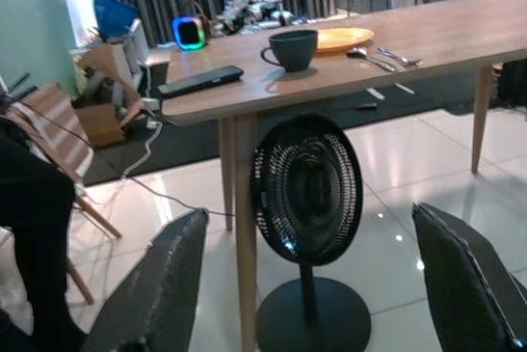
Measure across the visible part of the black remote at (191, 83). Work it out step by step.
Actual size ≈ 14.5 cm
Edges: (161, 92), (240, 70)
Size in the image = √((240 - 161)² + (92 - 70)²) = 82 px
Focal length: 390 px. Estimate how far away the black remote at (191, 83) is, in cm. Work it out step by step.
Distance from the camera = focal length × actual size / size in the image = 390 × 14.5 / 82 = 69.0 cm
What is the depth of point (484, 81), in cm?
132.4
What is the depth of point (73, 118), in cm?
121.5
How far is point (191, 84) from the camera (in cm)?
67.0
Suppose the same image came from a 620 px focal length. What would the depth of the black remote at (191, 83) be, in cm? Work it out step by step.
Distance from the camera = focal length × actual size / size in the image = 620 × 14.5 / 82 = 109.6 cm
